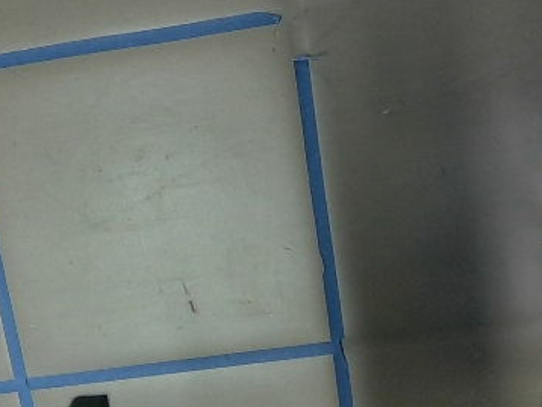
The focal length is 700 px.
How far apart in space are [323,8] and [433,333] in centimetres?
24.3

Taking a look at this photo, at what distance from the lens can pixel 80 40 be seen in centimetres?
47.7

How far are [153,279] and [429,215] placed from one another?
0.20 meters

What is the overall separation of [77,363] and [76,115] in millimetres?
187

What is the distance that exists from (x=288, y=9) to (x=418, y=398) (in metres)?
0.29

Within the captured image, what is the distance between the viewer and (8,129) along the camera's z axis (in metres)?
0.49

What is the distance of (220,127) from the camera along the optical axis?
0.49 metres

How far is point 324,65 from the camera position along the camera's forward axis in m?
0.47

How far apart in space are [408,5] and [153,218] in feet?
0.75

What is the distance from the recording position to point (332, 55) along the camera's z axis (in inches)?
18.58

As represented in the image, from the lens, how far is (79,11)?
18.63 inches

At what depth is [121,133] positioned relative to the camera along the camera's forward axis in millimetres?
489

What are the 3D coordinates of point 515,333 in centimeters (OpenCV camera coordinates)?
(17.4, 9.3, 50.6)

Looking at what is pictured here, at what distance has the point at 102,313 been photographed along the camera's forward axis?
51.8 cm

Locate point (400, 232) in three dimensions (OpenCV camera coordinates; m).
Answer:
(0.091, 0.020, 0.495)

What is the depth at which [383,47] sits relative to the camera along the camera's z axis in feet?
1.54

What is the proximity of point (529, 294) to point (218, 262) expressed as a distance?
22.1cm

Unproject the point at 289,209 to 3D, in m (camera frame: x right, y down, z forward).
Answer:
(0.013, 0.004, 0.495)
